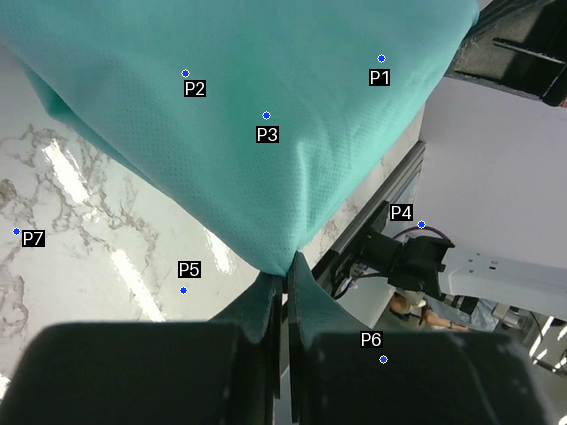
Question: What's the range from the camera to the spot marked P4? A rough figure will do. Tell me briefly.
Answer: Estimated at 902 mm.

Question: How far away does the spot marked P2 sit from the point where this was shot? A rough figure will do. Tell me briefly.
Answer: Close to 126 mm.

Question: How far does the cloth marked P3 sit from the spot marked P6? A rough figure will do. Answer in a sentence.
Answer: That's roughly 113 mm.

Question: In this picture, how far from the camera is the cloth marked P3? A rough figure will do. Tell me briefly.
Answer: Roughly 131 mm.

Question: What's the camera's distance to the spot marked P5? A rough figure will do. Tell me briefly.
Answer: Somewhere near 272 mm.

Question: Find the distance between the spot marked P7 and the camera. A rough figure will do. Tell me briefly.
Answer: 158 mm from the camera.

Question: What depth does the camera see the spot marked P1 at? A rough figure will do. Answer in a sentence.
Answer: It's about 162 mm away.

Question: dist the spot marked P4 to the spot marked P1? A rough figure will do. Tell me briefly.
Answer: 806 mm or so.

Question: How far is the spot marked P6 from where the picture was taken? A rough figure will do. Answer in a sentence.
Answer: I'd estimate 32 mm.

